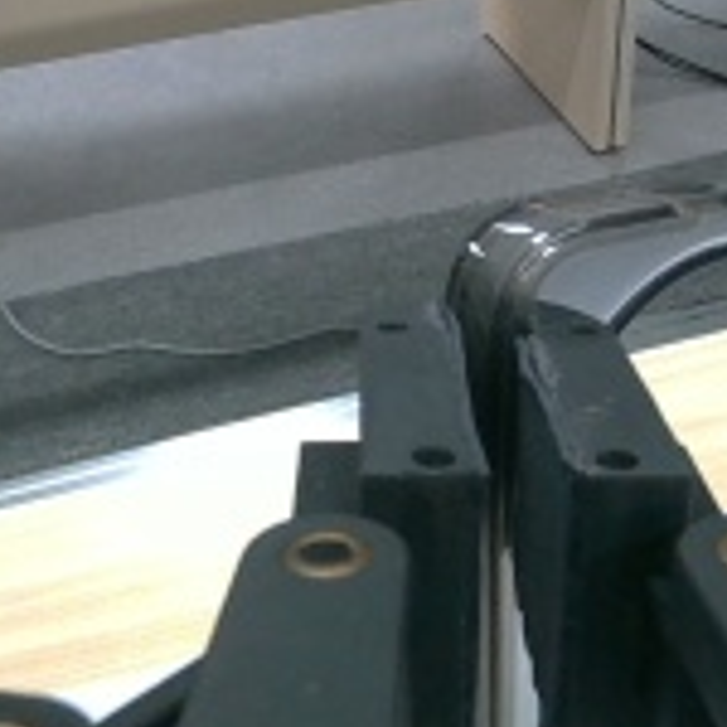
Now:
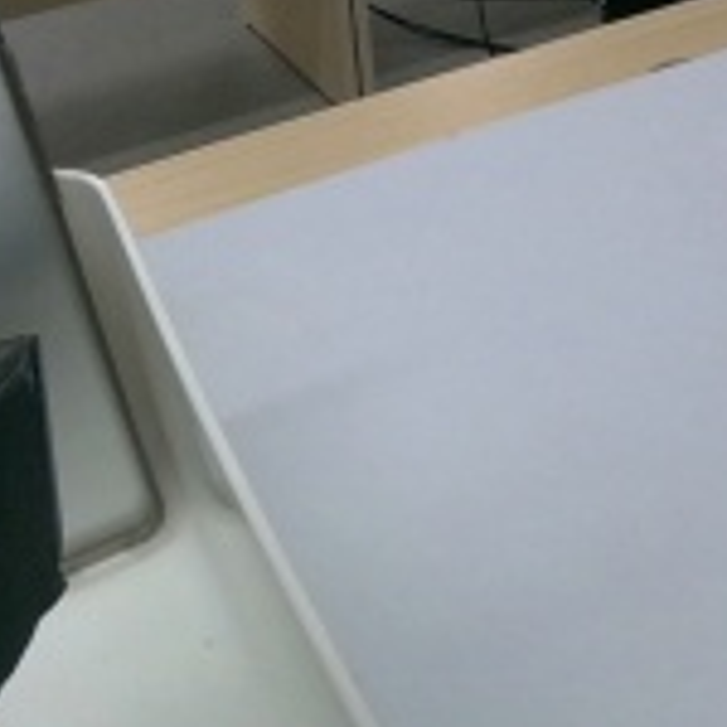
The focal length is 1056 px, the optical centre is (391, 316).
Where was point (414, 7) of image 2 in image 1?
[667, 34]
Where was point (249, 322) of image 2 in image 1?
out of view
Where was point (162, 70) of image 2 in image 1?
[395, 76]
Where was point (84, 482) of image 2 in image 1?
out of view
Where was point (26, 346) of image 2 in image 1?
on the gripper
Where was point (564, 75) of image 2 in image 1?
out of view
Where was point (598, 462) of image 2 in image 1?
out of view
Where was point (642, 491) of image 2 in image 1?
out of view
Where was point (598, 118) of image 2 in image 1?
out of view
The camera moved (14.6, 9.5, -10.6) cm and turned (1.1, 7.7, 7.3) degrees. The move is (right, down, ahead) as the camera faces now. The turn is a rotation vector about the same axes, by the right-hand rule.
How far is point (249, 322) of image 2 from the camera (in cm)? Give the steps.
Same point in image 1: out of view, so can't triangulate
Depth by eye: about 37.8 cm
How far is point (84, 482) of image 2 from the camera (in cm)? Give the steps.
Same point in image 1: out of view, so can't triangulate
Depth by eye: about 29.1 cm
